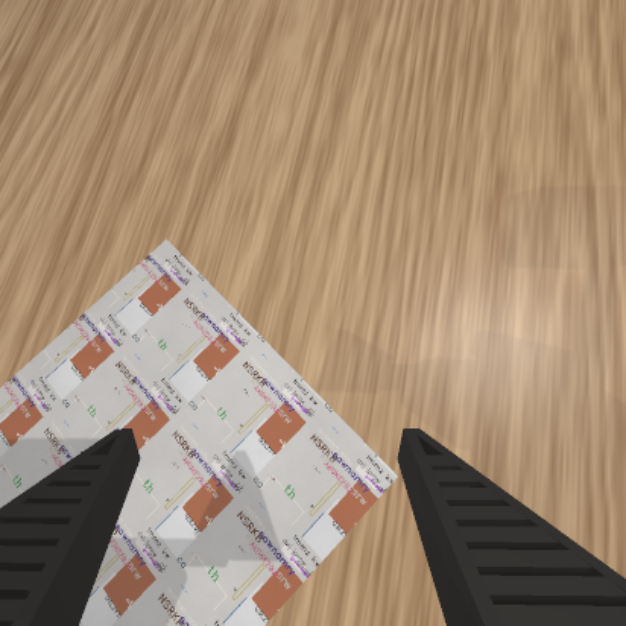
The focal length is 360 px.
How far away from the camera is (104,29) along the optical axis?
28.6cm

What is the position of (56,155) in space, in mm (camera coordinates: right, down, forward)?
(-203, -125, 258)

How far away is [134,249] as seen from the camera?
0.241m

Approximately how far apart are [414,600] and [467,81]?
1.094ft

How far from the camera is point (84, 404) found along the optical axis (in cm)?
21.8

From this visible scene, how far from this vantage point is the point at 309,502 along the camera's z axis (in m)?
0.208

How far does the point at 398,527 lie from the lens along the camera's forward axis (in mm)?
207

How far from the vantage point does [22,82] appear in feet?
0.900

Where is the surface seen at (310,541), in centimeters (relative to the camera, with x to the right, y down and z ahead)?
(-0.3, 12.4, 20.4)

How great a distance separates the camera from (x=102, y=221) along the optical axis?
0.246m

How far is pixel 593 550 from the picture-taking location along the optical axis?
207 mm

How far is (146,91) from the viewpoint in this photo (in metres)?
0.271

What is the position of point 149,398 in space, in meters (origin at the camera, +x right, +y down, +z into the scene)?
(-0.104, 0.053, 0.219)
